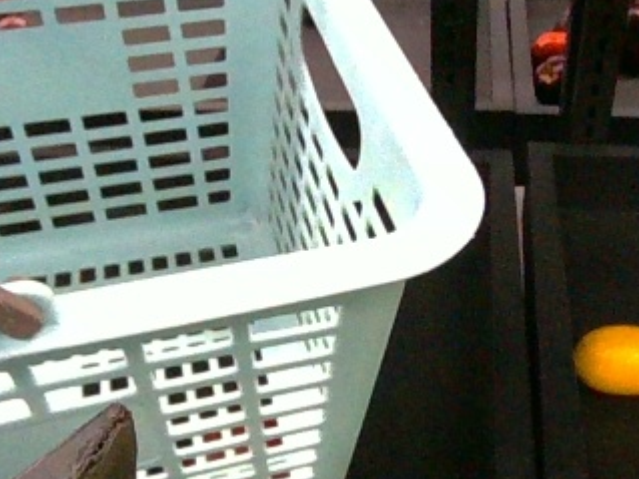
Q1. Tell me the distance between the camera and the spot at pixel (349, 1). [cm] Leave out the unit.
A1. 33

Q2. Tell me the distance between the camera and the spot at pixel (383, 117). [cm] Leave out the unit.
A2. 27

Q3. Tell me the distance between the camera and the spot at pixel (501, 403). [cm] Leave out the unit.
A3. 56

